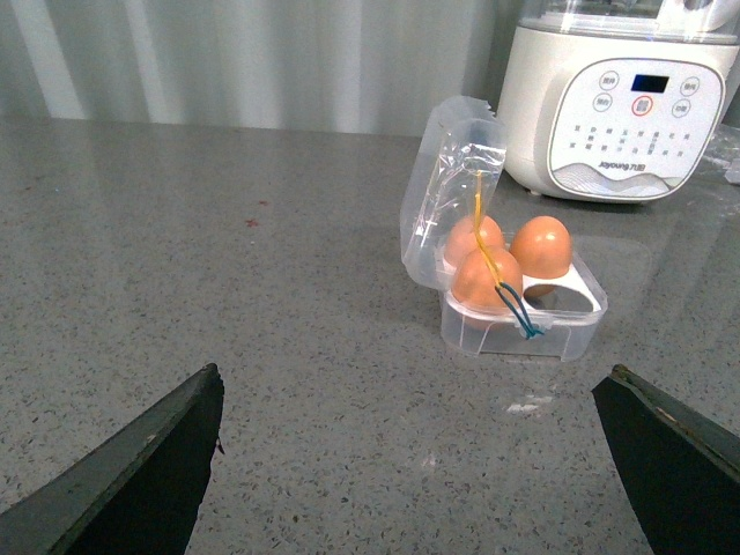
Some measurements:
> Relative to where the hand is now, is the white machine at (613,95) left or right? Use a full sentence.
The side of the gripper that the white machine at (613,95) is on is the right.
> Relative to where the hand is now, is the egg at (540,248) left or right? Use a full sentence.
The side of the gripper that the egg at (540,248) is on is the right.
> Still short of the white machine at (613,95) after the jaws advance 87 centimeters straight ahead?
no
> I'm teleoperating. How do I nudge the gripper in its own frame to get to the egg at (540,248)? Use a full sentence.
The fingertips will meet the egg at (540,248) after a gripper-frame move of 10.2 centimeters to the right, 5.9 centimeters down and 19.1 centimeters forward.
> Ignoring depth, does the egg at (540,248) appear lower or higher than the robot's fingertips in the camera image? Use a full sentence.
In the camera image, the egg at (540,248) appears higher than the robot's fingertips.
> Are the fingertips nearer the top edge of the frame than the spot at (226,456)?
Yes.
